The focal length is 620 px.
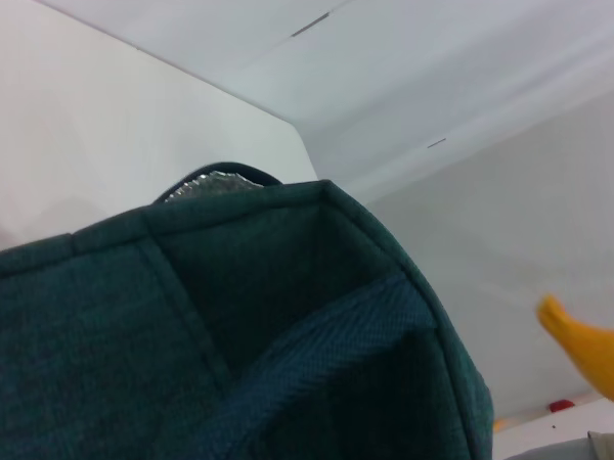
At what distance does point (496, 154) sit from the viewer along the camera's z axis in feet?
4.85

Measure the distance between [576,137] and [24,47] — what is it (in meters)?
1.30

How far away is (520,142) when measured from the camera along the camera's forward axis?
1462mm

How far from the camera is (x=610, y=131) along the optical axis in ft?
4.65

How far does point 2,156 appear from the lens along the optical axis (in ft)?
1.18

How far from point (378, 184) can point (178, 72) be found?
2.855 feet

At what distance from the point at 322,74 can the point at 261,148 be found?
0.12 m

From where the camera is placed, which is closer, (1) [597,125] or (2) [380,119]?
(2) [380,119]

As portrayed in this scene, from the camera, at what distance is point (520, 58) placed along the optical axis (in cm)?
95.5

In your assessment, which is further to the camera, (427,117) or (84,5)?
(427,117)

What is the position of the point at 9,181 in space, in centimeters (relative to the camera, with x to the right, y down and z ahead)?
(-17.0, -2.8, 35.7)

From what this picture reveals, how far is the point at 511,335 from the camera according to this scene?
152.8 cm

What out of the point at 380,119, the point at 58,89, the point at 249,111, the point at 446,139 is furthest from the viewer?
the point at 446,139

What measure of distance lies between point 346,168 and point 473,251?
1.641 feet

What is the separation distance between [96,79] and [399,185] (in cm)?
109.4

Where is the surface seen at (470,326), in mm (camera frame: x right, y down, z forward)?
(401, 238, 1547)

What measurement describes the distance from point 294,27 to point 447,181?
0.97m

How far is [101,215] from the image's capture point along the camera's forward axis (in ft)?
1.38

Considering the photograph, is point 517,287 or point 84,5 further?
point 517,287

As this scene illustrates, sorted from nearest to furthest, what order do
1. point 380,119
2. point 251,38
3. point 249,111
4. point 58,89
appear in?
point 58,89 → point 251,38 → point 249,111 → point 380,119

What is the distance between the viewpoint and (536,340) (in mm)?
1516

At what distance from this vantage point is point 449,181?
1512 mm

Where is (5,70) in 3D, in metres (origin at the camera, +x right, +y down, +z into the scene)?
(-0.188, -0.100, 0.391)
